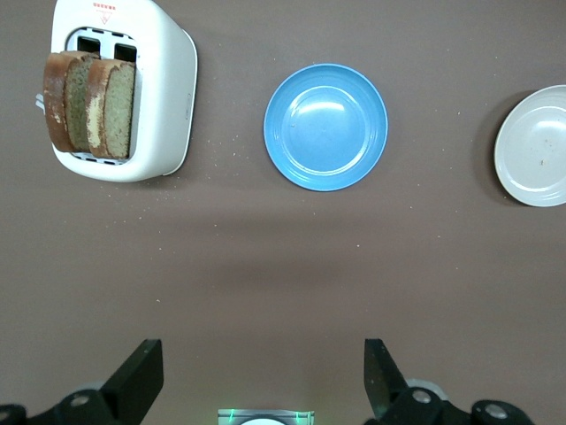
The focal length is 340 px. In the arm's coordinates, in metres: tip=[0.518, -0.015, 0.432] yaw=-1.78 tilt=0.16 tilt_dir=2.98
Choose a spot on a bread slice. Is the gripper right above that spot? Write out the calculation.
Bread slice: at (110, 75)
Where the gripper would land: (277, 190)
Offset right in the picture ~ -0.159 m
Offset up in the picture ~ 0.157 m
Picture right, in the arm's axes = (cos(yaw), sin(yaw)) = (cos(-1.78), sin(-1.78)) = (-0.208, -0.978)
Picture up, in the arm's axes = (-sin(yaw), cos(yaw)) = (0.978, -0.208)
Move = offset right * picture right + offset up * picture up = -0.159 * (-0.208, -0.978) + 0.157 * (0.978, -0.208) = (0.187, 0.123) m
New position = tip + move = (0.518, -0.015) + (0.187, 0.123) = (0.705, 0.108) m
Length of the move = sqrt(0.187**2 + 0.123**2) = 0.224 m
Lined up (within 0.02 m)? 0.224 >= 0.02, so no
